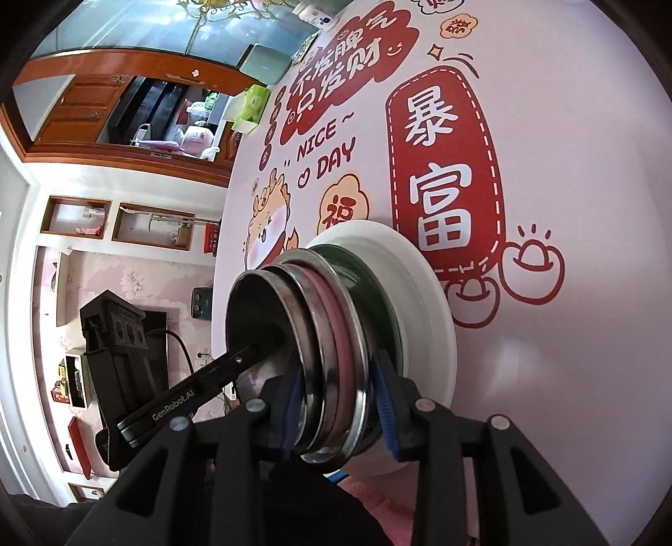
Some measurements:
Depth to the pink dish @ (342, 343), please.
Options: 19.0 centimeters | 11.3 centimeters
11.3 centimeters
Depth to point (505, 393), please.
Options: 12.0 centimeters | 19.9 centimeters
12.0 centimeters
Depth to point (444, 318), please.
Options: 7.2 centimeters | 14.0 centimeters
14.0 centimeters
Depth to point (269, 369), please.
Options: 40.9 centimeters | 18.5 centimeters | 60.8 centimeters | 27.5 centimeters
18.5 centimeters
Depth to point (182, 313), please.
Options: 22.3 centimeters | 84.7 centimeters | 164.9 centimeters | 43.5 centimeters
164.9 centimeters
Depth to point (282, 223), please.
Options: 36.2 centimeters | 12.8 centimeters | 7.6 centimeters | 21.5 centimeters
36.2 centimeters
